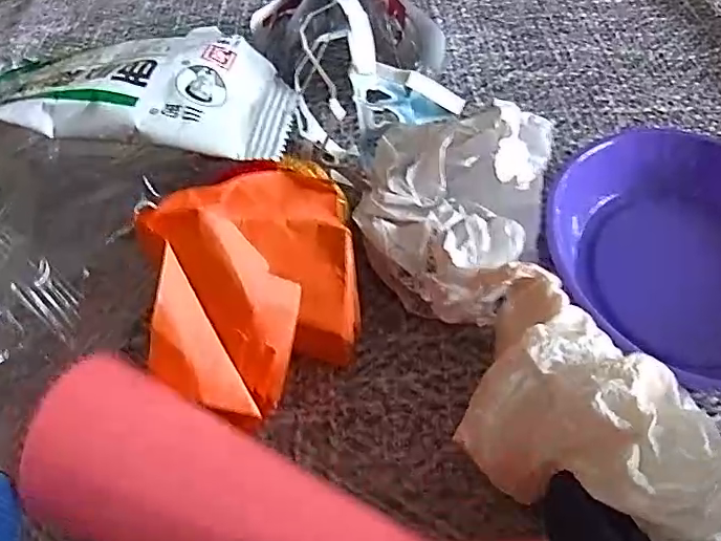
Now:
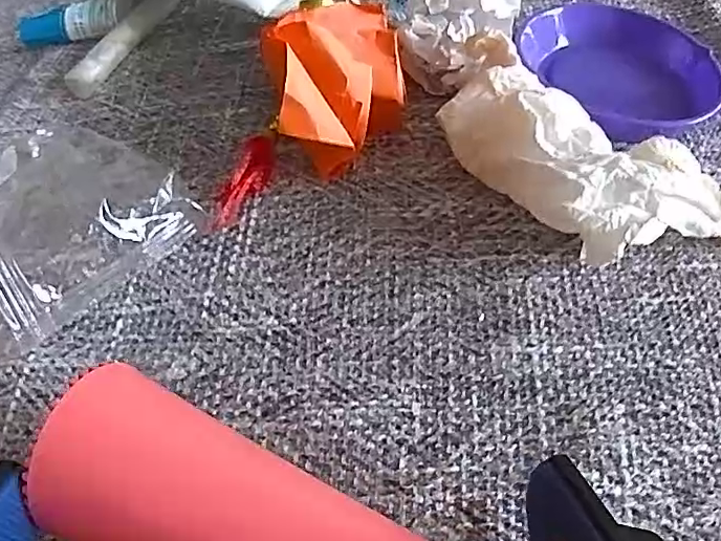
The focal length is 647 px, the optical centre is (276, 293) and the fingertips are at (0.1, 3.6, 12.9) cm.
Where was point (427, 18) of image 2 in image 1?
[408, 187]
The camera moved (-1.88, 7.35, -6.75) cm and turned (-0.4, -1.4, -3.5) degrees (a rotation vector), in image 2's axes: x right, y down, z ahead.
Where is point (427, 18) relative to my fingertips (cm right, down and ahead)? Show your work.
Match in image 1: (408, 187)
Lens distortion: too large to triangulate
Depth by eye ≈ 20.4 cm
Right of the camera ≈ 5.2 cm
Down from the camera ≈ -9.5 cm
Offset = (right, down, depth) − fingertips = (5.2, -9.5, 20.4) − (0.1, 3.6, 12.9) = (5.1, -13.1, 7.5) cm
Between the fingers? no
